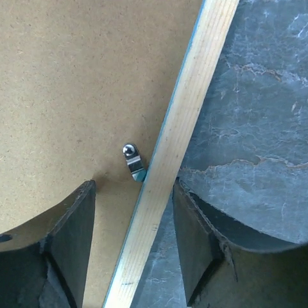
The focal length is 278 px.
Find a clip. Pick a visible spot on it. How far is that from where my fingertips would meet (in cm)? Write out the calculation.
Where the fingertips would meet: at (133, 186), depth ≈ 15.0 cm
Clip: at (133, 159), depth ≈ 15.5 cm
Ahead = object depth − fingertip depth = 15.5 − 15.0 = 0.5 cm
Right of the fingertips ≈ 0.0 cm
Down from the fingertips ≈ -1.4 cm
Straight-line distance = √(ahead² + right² + down²) = √(0.5² + 0.0² + (-1.4)²) = 1.5 cm
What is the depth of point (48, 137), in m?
0.154
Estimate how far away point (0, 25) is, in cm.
14.1
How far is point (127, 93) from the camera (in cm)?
14.7
